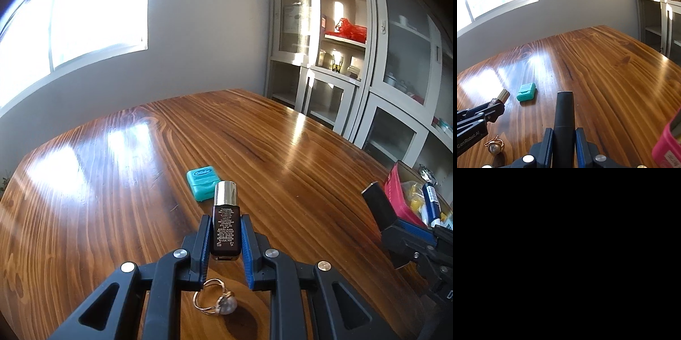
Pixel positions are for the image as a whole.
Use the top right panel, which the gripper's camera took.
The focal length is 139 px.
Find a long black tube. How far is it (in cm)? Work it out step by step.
Pixel: (564, 123)
Edges: (553, 132), (575, 133)
Span in the image = sqrt((575 - 553)^2 + (133 - 132)^2) = 22 px
Actual span: about 1.9 cm
Depth = focal length * actual span / span in the image = 139 * 1.9 / 22 = 12.0 cm
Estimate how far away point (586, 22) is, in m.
1.142
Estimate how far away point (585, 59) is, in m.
0.395
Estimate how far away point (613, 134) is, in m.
0.195
